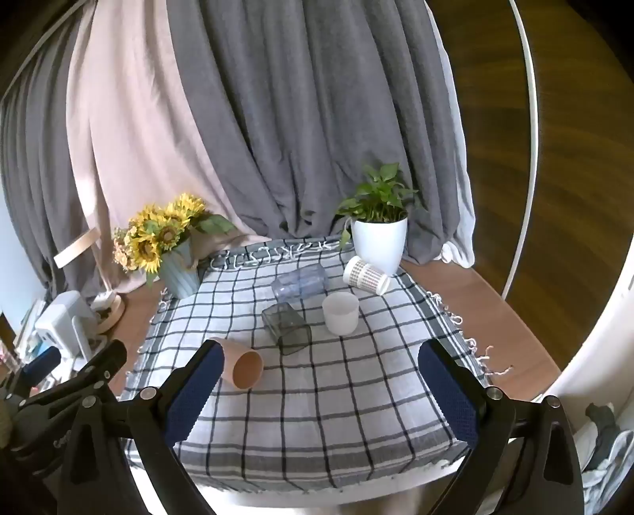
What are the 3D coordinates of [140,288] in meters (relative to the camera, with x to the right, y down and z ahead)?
(-0.654, 0.061, 0.713)

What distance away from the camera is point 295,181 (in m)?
0.648

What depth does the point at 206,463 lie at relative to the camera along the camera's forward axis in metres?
0.254

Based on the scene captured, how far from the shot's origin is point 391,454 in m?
0.256

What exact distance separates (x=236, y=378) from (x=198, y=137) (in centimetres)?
64.9

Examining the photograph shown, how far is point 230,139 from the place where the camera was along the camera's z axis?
527 millimetres

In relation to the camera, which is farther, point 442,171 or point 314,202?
point 314,202

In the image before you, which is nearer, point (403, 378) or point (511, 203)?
point (403, 378)

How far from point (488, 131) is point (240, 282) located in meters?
0.758

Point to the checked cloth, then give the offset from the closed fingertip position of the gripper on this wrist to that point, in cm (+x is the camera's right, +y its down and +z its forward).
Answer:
(317,396), offset (-0.6, 16.4, 22.7)

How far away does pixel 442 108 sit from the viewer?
0.425 m

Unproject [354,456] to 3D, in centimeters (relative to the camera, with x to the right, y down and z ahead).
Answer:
(4.7, 25.4, 26.3)

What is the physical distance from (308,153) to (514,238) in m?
0.528

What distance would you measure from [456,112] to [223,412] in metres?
0.828

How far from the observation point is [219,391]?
1.217 ft

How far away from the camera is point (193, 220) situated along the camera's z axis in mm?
591

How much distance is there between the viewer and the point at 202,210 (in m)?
0.595

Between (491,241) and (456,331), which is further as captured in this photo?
(491,241)
